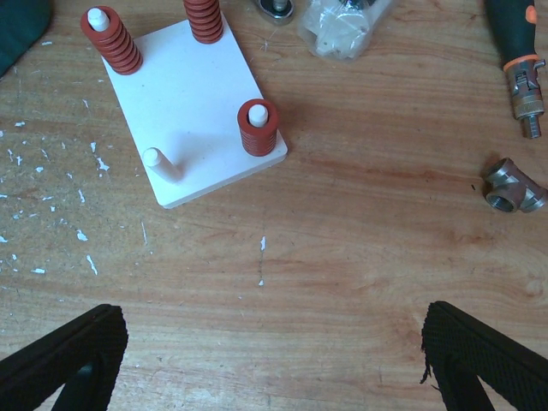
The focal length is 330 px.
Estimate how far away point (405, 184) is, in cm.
30.3
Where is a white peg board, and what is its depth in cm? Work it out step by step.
Position in the image: (181, 102)
Endpoints: (131, 133), (255, 80)
Size in pixels = √((255 − 131)² + (133 − 80)²) = 135 px
Real size ≈ 12.0 cm
Distance = focal length × real size ÷ size in pixels = 330 × 12.0 ÷ 135 = 29.3 cm
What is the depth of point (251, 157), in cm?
28.9
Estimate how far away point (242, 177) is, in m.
0.297
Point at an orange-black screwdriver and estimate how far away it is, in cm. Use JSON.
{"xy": [510, 17], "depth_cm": 30.5}
